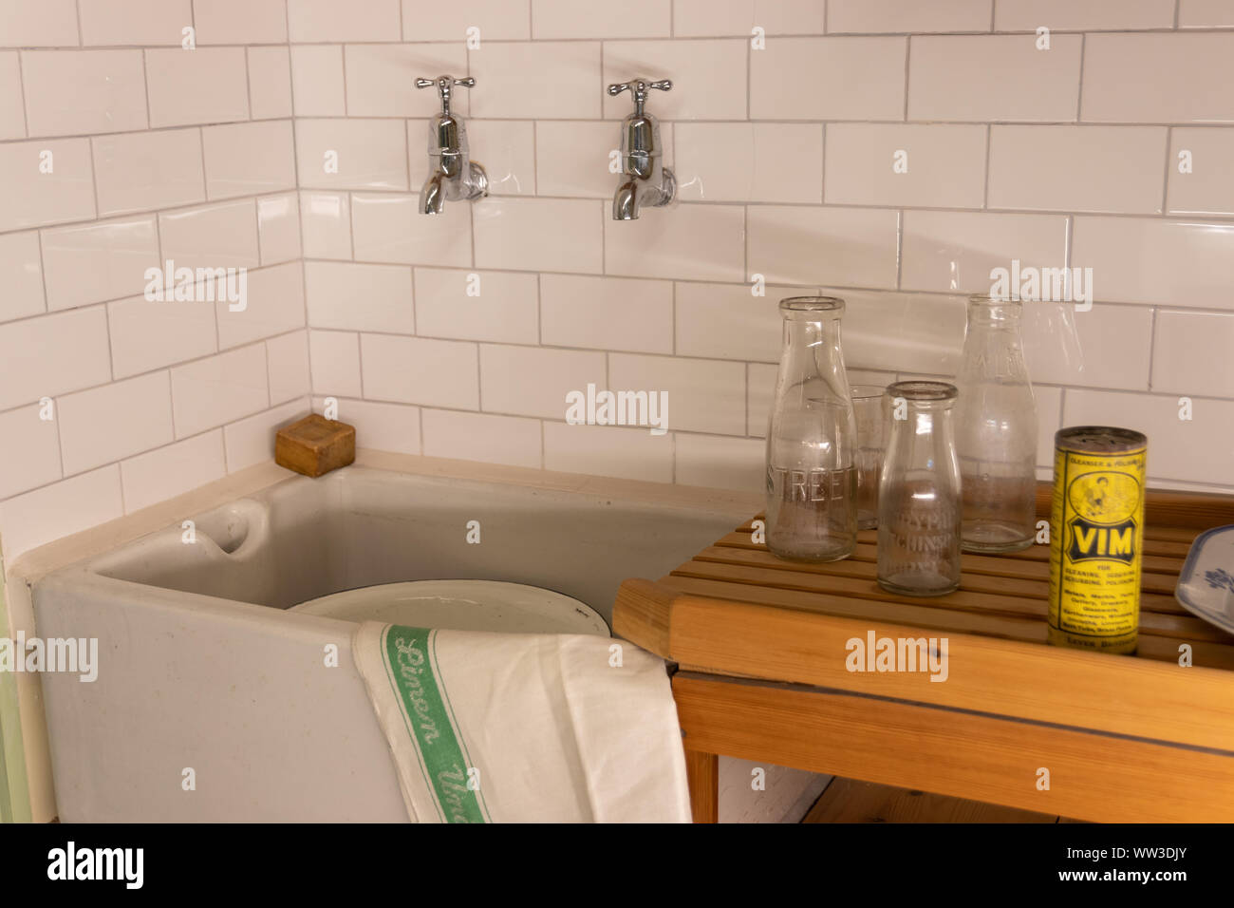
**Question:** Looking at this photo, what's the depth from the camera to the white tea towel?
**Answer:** The distance from the camera to the white tea towel is 1.67 m.

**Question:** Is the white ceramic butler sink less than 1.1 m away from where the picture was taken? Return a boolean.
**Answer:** false

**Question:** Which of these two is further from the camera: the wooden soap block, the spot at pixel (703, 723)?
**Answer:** For the wooden soap block versus the spot at pixel (703, 723), the deeper object is the wooden soap block.

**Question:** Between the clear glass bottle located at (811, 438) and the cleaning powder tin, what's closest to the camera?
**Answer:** In the comparison between the clear glass bottle located at (811, 438) and the cleaning powder tin, the closer to the camera is the cleaning powder tin.

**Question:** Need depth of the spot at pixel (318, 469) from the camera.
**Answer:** The z-distance from the camera to the spot at pixel (318, 469) is 2.23 m.

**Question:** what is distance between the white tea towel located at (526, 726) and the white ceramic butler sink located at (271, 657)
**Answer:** The segment joining the white tea towel located at (526, 726) and the white ceramic butler sink located at (271, 657) has a length of 0.27 m.

